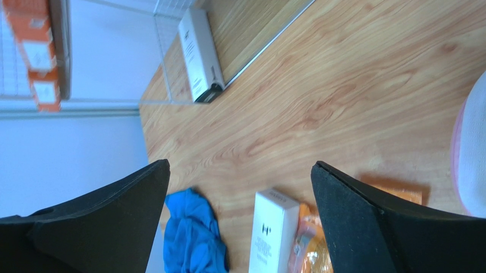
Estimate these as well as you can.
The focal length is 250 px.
I need the distance between the fingertips and the box at [275, 216]. Use a full sentence. Right now, the box at [275, 216] is 200mm from the gripper tips.
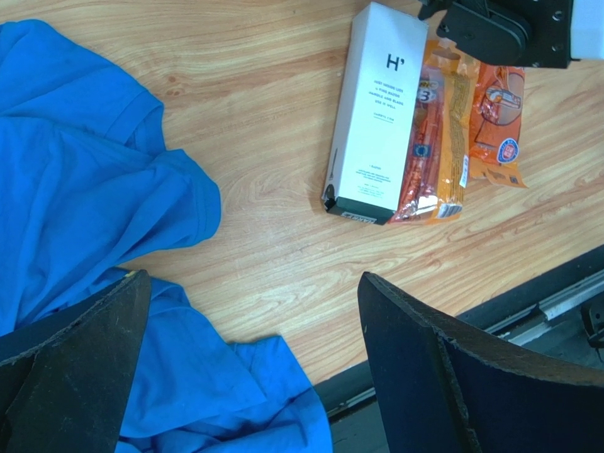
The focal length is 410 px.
I need the distance between the fingertips and the box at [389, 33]. Use a full sentence. Right now, the box is 281mm from the gripper tips.
